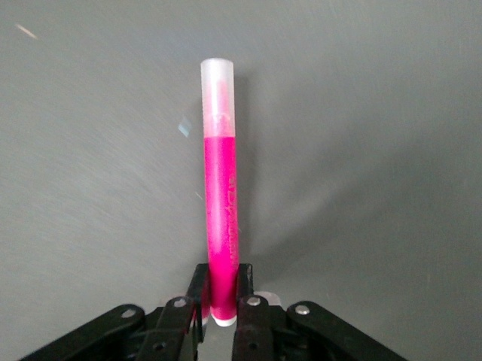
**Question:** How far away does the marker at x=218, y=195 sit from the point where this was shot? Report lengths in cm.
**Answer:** 13.7 cm

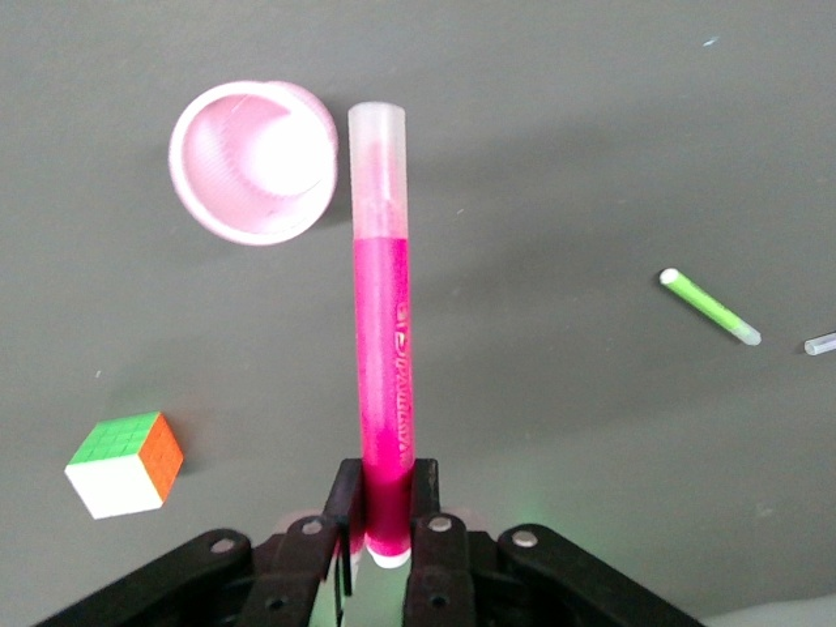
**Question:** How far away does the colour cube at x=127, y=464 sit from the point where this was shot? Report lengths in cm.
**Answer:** 42.1 cm

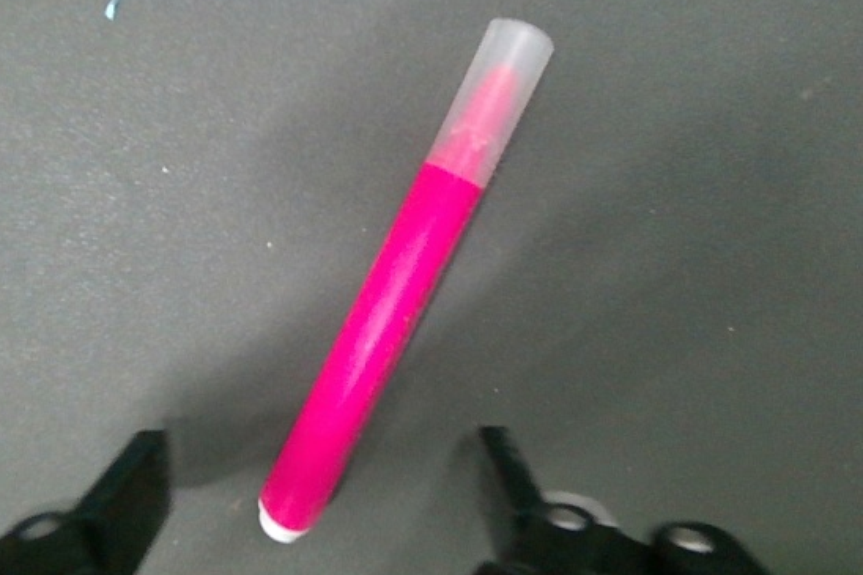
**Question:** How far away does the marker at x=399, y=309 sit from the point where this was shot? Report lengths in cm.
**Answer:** 14.2 cm

